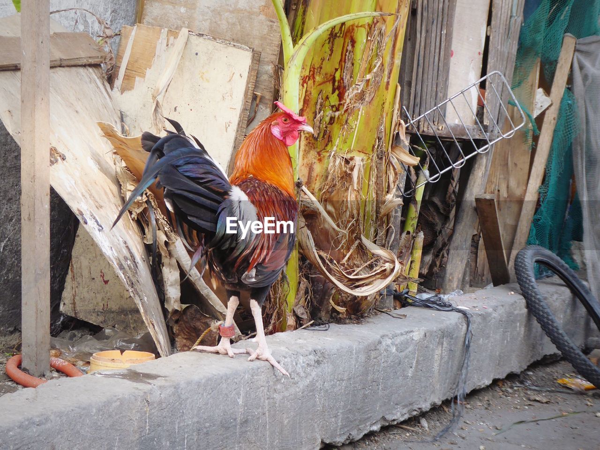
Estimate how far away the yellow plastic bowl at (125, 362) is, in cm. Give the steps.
Opposite edges: (89, 363), (154, 355)
Physical size ≈ 30.3 cm
Apparent size = √((154 - 89)² + (363 - 355)²) = 65 px
Focal length ≈ 550 px
Distance = focal length × physical size / apparent size = 550 × 30.3 / 65 = 256.4 cm
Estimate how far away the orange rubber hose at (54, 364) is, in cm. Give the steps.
Opposite edges: (5, 368), (83, 375)
Physical size ≈ 36.6 cm
Apparent size = √((83 - 5)² + (375 - 368)²) = 78 px
Distance = focal length × physical size / apparent size = 550 × 36.6 / 78 = 258.1 cm
